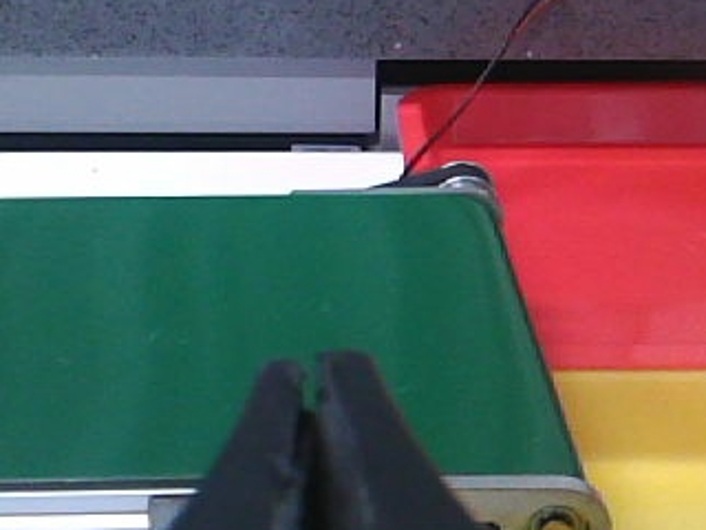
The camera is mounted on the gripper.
real distance point [535, 389] to point [237, 486] ... 230 millimetres
camera depth of point [356, 285] ... 354 millimetres
range to point [535, 389] ... 310 millimetres
depth reading for point [195, 246] ... 373 millimetres
more distant: point [126, 387] or point [237, 486] ... point [126, 387]
point [197, 160] depth value ... 591 millimetres
